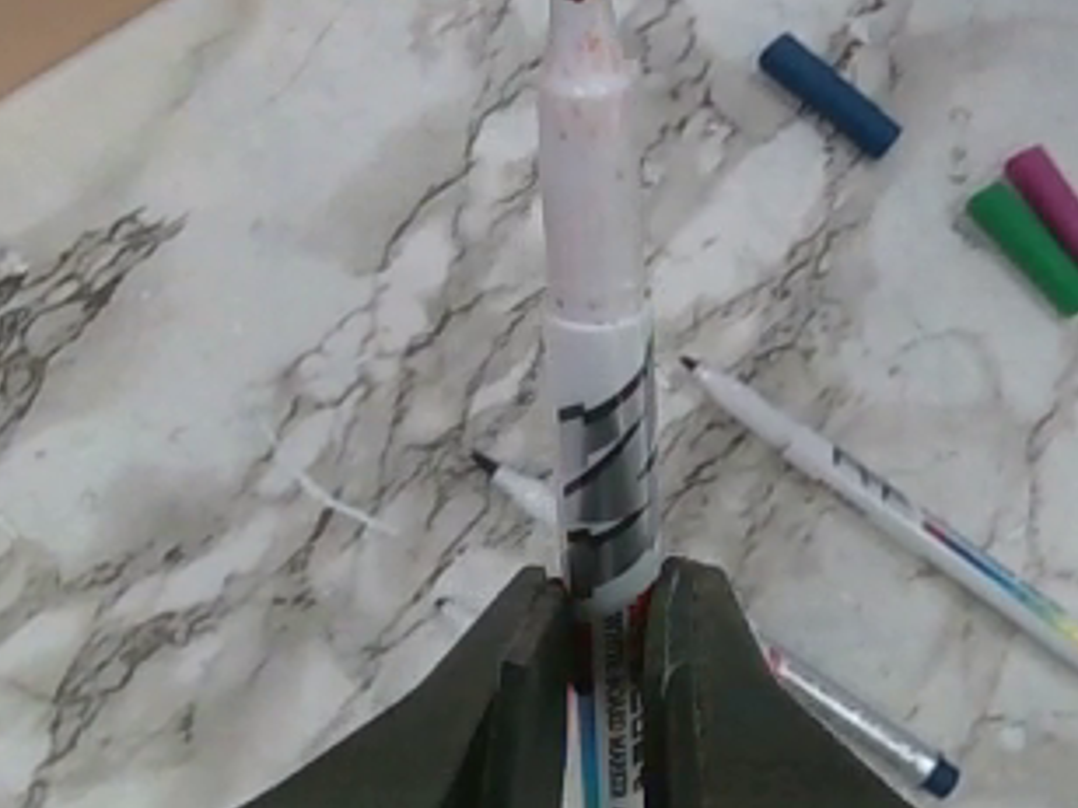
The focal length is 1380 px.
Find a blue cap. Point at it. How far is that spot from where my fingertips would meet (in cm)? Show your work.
Where the fingertips would meet: pixel (611, 598), depth ≈ 14.9 cm
Blue cap: pixel (785, 61), depth ≈ 35.9 cm
Forward = object depth - fingertip depth = 35.9 - 14.9 = 21.0 cm
Right of the fingertips ≈ 3.5 cm
Down from the fingertips ≈ -11.4 cm
Distance = sqrt(forward^2 + right^2 + down^2) = sqrt(21.0^2 + 3.5^2 + (-11.4)^2) = 24.1 cm
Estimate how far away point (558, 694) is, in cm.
12.5
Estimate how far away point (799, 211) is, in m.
0.358
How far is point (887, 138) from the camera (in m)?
0.361
